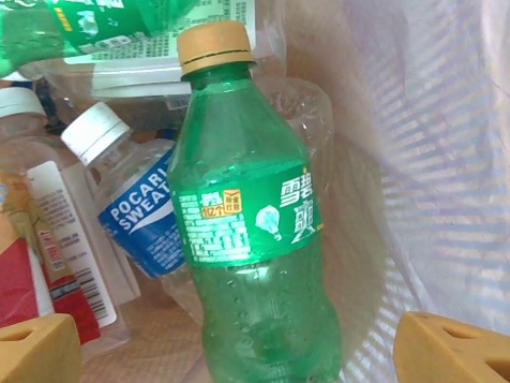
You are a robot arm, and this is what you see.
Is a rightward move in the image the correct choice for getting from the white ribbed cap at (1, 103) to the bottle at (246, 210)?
Yes.
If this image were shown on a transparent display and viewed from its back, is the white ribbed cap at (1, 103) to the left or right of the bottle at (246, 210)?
Right.
